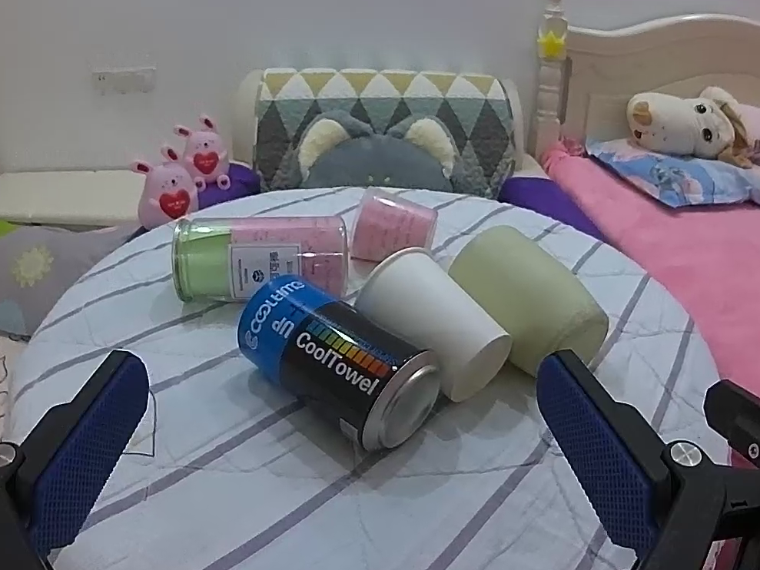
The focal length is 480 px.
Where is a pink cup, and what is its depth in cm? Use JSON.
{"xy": [389, 227], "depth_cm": 41.1}
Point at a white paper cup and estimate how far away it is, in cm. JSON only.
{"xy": [407, 296], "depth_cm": 28.7}
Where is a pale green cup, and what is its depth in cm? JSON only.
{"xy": [548, 313], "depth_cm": 26.5}
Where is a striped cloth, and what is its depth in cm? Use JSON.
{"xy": [249, 559], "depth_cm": 17.2}
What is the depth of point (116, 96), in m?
1.410
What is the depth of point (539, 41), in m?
1.190
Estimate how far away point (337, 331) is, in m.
0.247
